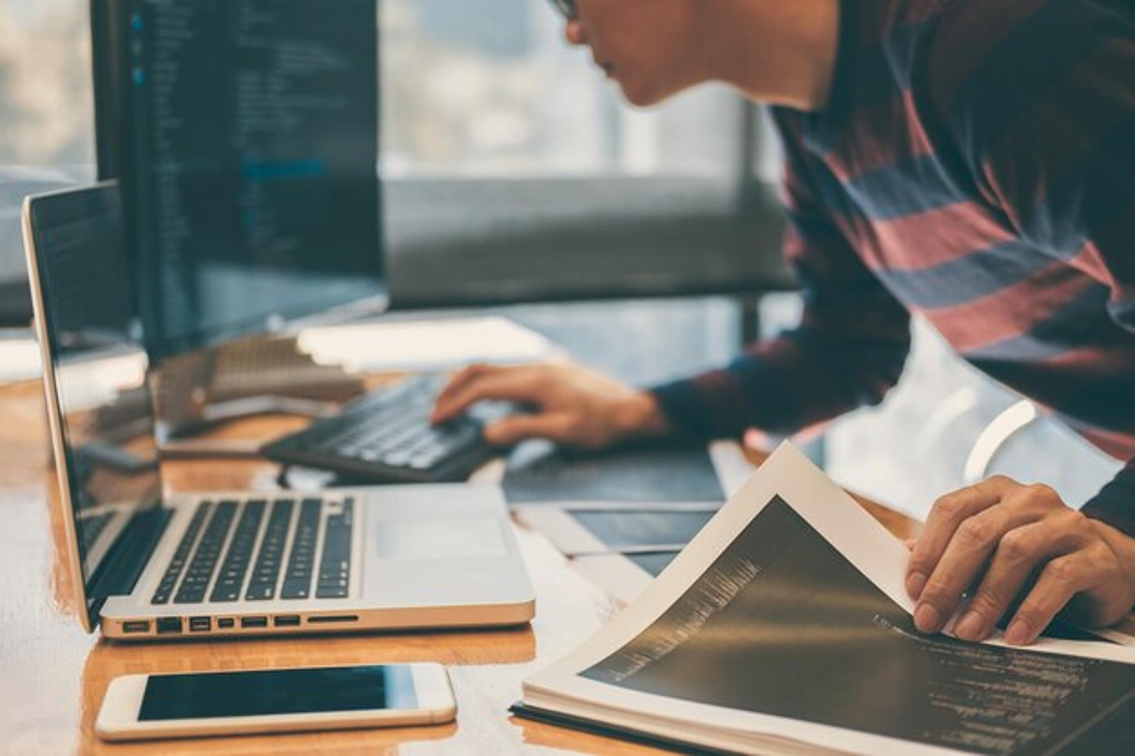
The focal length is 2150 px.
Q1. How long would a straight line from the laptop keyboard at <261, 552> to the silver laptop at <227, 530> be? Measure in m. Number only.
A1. 0.04

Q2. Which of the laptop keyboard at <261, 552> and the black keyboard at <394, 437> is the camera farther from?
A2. black keyboard

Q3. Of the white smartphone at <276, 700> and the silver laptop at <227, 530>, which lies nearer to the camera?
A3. white smartphone

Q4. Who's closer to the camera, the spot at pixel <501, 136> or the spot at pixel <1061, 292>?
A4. spot at pixel <1061, 292>

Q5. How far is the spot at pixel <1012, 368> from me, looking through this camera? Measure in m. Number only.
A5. 1.40

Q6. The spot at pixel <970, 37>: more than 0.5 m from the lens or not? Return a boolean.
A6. True

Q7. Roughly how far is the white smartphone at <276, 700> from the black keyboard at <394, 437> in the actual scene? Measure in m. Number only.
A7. 0.42

